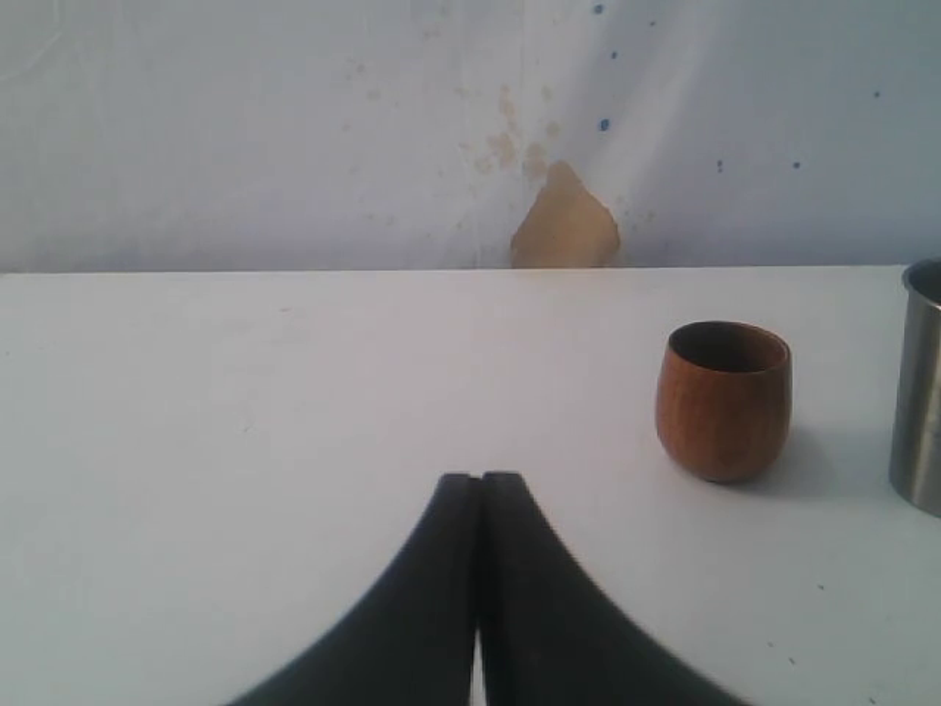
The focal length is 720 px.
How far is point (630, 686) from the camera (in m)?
0.063
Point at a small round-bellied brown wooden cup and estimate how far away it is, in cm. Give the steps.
Location: (724, 393)
Endpoints: (723, 322), (723, 481)
Size in pixels = 481 - 322 = 159 px
Real size ≈ 9.1 cm
Depth = focal length · real size / size in pixels = 720 · 9.1 / 159 = 41.2 cm
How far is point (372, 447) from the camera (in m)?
0.458
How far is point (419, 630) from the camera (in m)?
0.072
